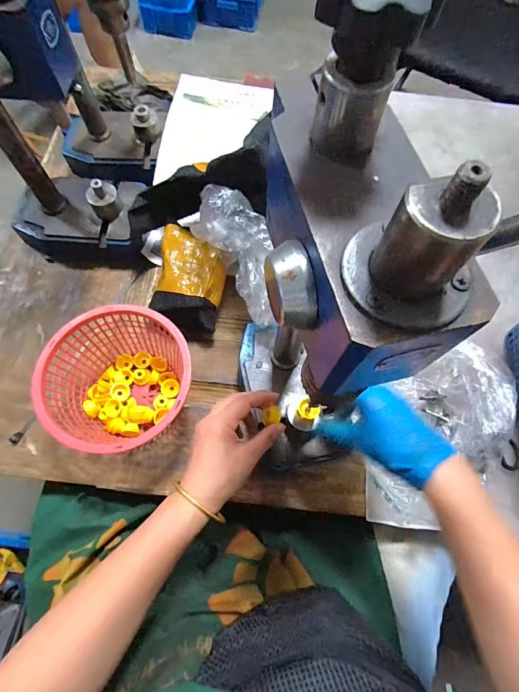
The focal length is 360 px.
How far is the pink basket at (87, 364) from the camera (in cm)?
44.8
